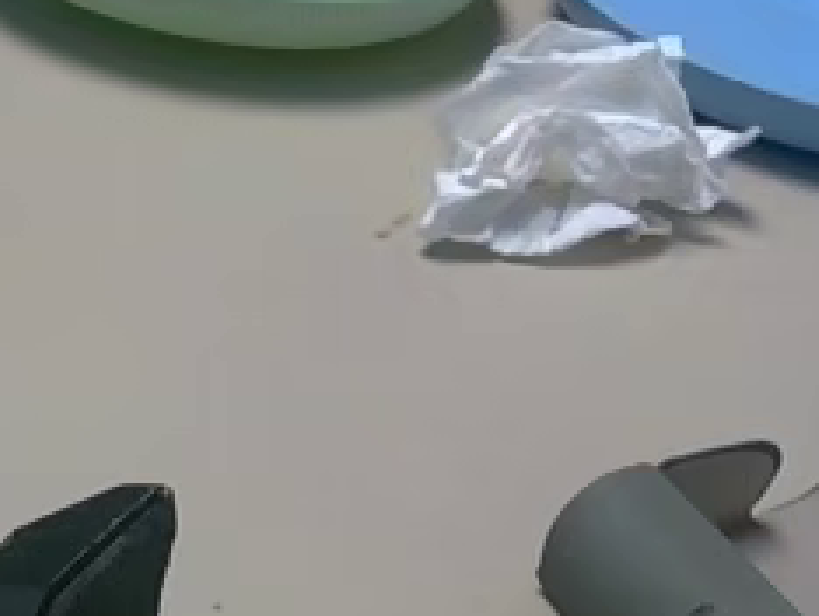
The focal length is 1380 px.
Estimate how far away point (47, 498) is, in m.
0.25
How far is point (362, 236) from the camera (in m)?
0.35
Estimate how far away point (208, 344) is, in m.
0.30
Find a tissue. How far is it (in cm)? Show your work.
Location: (572, 134)
Opposite edges: (577, 244), (609, 36)
Size in pixels = √((609 - 577)² + (244 - 36)²) = 210 px
Physical size ≈ 5.5 cm
Distance = focal length · physical size / size in pixels = 1380 · 5.5 / 210 = 36.1 cm
